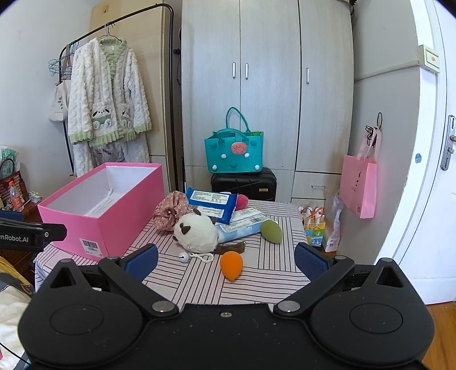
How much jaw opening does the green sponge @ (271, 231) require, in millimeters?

To fit around the green sponge @ (271, 231), the fingers should spread 54 mm.

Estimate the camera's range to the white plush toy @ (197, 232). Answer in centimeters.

Along the camera's viewing axis, the white plush toy @ (197, 232) is 37.8 cm out.

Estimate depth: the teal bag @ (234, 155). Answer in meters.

The distance from the camera to the teal bag @ (234, 155) is 1.097 m.

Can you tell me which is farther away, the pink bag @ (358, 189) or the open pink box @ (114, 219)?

Comparing how far the pink bag @ (358, 189) and the open pink box @ (114, 219) are from the camera, the farther is the pink bag.

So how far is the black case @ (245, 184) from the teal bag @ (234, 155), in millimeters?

The distance separating the black case @ (245, 184) and the teal bag @ (234, 155) is roughly 161 mm.

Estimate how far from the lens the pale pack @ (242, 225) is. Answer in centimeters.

The camera is separated from the pale pack @ (242, 225) by 45.4 cm.

